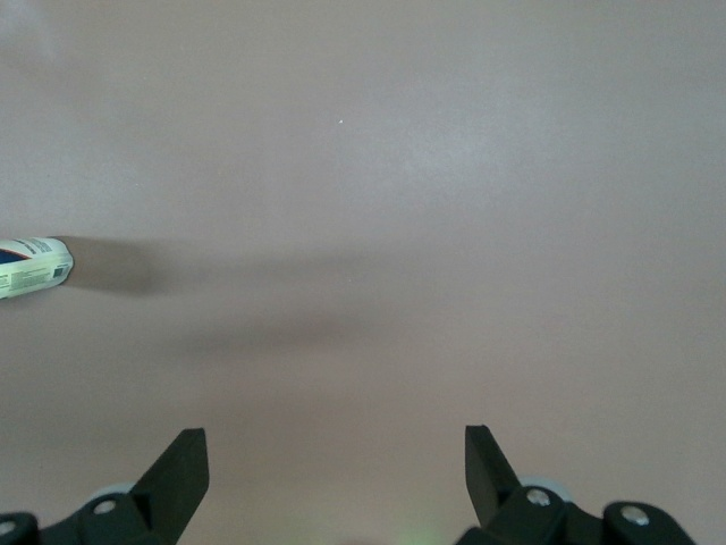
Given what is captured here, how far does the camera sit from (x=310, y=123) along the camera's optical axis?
59.6cm

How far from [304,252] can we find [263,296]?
89 mm

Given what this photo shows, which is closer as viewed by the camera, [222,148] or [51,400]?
[222,148]

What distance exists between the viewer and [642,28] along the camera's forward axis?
0.56 metres

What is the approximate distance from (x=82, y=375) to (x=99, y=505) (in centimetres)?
68.8

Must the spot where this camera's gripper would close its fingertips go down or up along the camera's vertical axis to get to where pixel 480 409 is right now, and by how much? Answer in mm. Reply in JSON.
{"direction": "down", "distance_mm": 143}

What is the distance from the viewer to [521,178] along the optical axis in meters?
0.60

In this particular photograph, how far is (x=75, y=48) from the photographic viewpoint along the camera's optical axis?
587 millimetres

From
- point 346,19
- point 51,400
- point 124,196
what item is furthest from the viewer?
point 51,400

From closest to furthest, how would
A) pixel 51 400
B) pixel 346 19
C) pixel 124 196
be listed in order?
1. pixel 346 19
2. pixel 124 196
3. pixel 51 400

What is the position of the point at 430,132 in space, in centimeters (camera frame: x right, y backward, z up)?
(8.8, -59.4, 19.2)

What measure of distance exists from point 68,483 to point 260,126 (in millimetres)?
640

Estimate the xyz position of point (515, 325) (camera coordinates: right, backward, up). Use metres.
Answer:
(0.217, -0.635, -0.074)

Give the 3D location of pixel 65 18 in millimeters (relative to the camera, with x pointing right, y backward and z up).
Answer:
(-401, -581, 341)

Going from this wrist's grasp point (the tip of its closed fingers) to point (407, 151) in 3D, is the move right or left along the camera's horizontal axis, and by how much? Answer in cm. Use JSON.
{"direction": "right", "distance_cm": 6.8}

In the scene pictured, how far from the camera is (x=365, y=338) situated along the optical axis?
64.5cm

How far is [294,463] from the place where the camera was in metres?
0.68

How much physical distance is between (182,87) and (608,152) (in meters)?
0.59

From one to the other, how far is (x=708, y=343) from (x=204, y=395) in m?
0.75

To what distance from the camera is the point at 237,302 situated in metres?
0.64

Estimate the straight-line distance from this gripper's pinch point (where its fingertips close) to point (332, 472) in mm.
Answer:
579

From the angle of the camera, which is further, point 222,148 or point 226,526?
point 226,526

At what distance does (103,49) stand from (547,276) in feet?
2.25

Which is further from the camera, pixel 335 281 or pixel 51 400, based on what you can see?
pixel 51 400

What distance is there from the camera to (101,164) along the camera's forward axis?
2.011ft

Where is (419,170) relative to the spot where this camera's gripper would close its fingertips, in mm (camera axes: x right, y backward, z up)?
(84, -439, 202)

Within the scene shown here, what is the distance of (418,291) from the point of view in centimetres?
63.1
